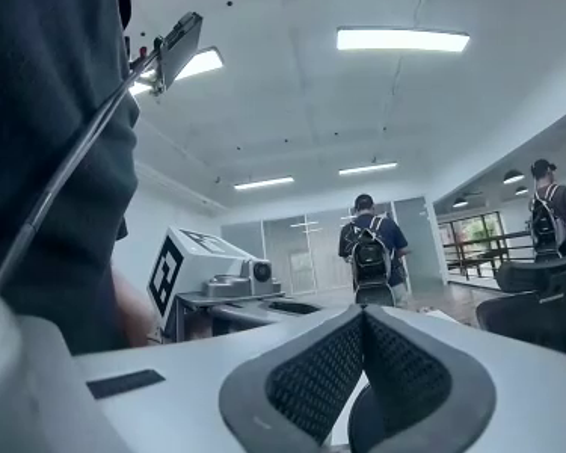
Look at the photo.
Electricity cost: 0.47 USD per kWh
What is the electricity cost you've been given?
0.47 USD per kWh
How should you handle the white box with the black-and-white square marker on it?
Grip it gently by its edges and avoid scratching or covering the printed marker.
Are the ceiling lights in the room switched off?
No, they're on.
please estimate depth for point <293, 130>
(Unit: feet)
13
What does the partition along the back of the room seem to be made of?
It seems to be made of glass panels.
